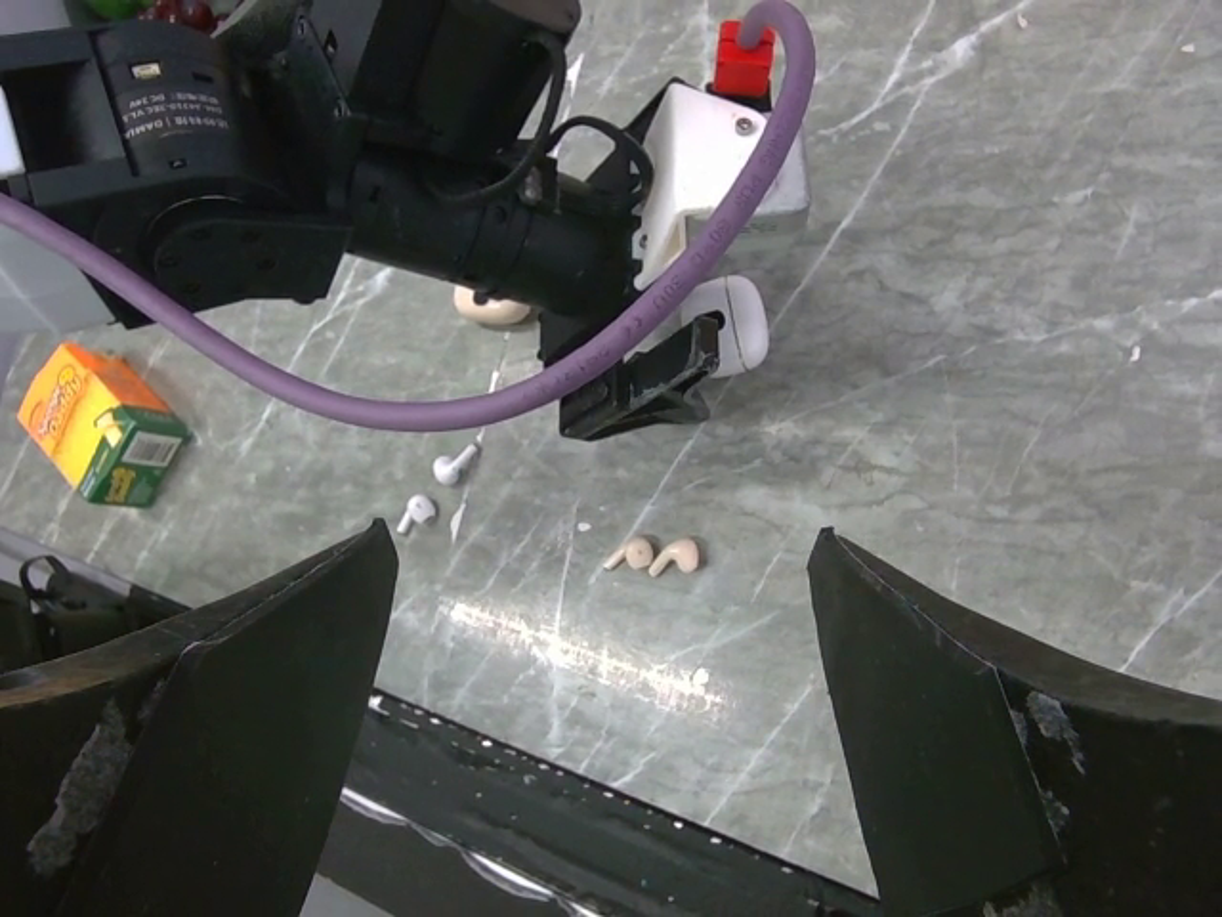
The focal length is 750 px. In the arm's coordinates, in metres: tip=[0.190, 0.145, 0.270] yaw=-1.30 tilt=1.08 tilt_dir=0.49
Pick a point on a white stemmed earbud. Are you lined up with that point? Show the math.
White stemmed earbud: at (422, 511)
Where the gripper would land, going straight down: (816, 567)
Error right in the image ≈ -0.238 m
Error up in the image ≈ 0.036 m
Image right, in the arm's axes = (cos(yaw), sin(yaw)) = (cos(-1.30), sin(-1.30)) = (0.267, -0.964)
Image up, in the arm's axes = (-sin(yaw), cos(yaw)) = (0.964, 0.267)
Move = error right × image right + error up × image up = -0.238 × (0.267, -0.964) + 0.036 × (0.964, 0.267) = (-0.029, 0.239) m
New position = tip + move = (0.190, 0.145) + (-0.029, 0.239) = (0.161, 0.384) m
Length of the move = √((-0.029)² + 0.239²) = 0.241 m
Lined up (within 0.02 m)? 0.241 ≥ 0.02, so no
